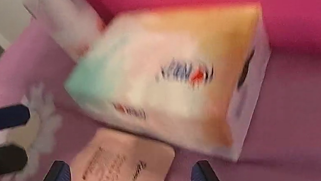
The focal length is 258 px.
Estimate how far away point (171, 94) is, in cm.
13.0
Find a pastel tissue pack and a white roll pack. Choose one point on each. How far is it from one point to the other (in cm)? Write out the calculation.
Pastel tissue pack: pixel (171, 81), depth ≈ 13.4 cm
White roll pack: pixel (67, 14), depth ≈ 20.0 cm
Offset across the image ≈ 9.5 cm
Depth offset = 20.0 - 13.4 = 6.6 cm
Distance = √(offset across the image² + depth offset²) = √(9.5² + 6.6²) = 11.6 cm
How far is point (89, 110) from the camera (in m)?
0.203
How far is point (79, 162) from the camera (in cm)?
18.9
